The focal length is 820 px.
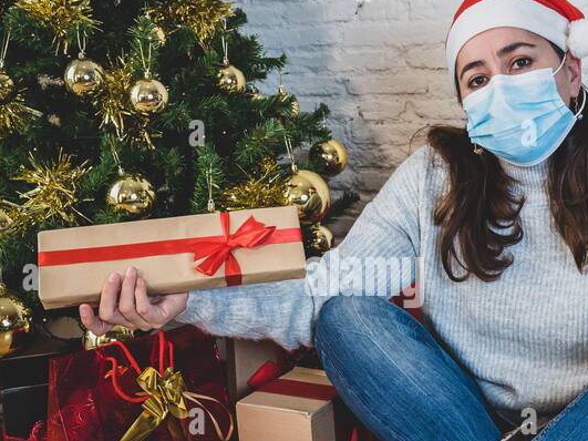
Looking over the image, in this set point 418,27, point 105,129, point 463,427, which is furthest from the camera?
point 418,27

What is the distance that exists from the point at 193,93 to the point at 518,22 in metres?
0.69

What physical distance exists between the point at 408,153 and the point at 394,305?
2.77 feet

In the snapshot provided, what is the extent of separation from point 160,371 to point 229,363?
0.19 metres

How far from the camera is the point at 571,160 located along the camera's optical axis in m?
1.33

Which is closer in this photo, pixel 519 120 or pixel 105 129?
pixel 519 120

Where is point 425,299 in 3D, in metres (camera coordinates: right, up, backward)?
(0.23, -0.14, -1.41)

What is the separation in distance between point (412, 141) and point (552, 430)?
1.17m

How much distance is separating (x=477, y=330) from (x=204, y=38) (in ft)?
2.85

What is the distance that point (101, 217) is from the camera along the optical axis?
1.55 m

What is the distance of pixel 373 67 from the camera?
2156mm

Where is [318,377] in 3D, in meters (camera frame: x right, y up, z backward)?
(0.05, -0.29, -1.51)

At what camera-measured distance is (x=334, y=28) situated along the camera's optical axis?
7.23ft

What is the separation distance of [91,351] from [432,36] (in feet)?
3.86

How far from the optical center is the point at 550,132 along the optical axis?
4.31ft

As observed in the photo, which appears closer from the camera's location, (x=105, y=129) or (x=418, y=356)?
(x=418, y=356)

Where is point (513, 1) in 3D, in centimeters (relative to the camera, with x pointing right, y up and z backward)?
(36, 35, -137)

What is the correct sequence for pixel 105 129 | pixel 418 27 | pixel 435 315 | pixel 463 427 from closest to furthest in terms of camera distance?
pixel 463 427, pixel 435 315, pixel 105 129, pixel 418 27

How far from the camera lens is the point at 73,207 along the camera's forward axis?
1.58m

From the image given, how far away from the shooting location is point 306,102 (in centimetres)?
228

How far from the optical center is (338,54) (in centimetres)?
221

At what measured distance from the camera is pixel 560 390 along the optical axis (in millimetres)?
1259

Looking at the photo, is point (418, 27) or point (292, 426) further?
point (418, 27)
